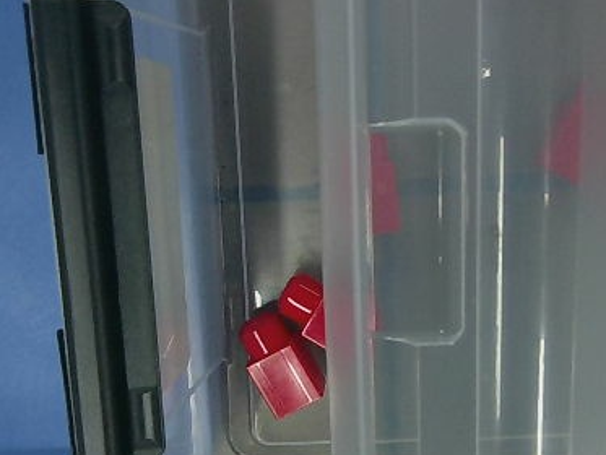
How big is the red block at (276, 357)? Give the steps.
Real span: about 5.8 cm
Edges: (253, 319), (305, 405)
Span in the image = sqrt((305 - 253)^2 + (405 - 319)^2) = 100 px
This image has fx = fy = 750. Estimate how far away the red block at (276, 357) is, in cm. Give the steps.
Depth = focal length * real span / span in the image = 750 * 5.8 / 100 = 43.5 cm
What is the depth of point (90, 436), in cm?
28.9
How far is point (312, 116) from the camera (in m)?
0.435
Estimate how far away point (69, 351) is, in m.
0.285
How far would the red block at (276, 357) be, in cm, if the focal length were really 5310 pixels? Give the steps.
Depth = focal length * real span / span in the image = 5310 * 5.8 / 100 = 308.0 cm
